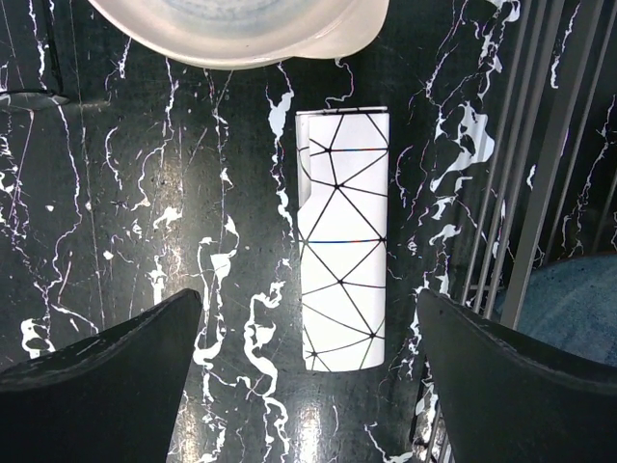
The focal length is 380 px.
The actual distance between the spot at (579,185) and the spot at (593,55) is close to 3.1 inches.
The real-world distance between the spot at (355,94) and the spot at (211,53) is approximately 3.5 inches.
Comparing the spot at (211,53) with the spot at (99,214), the object at greater depth is the spot at (99,214).
The spot at (579,185) lies at roughly 9.7 inches from the camera.
In camera coordinates, the spot at (355,94) has a depth of 9.2 inches.
The spot at (167,213) and the spot at (99,214) sit about 1.8 inches from each other.
The estimated depth of the spot at (593,55) from the camera is 8.9 inches.
Of the spot at (242,58) and the spot at (167,213), nearest the camera position is the spot at (242,58).
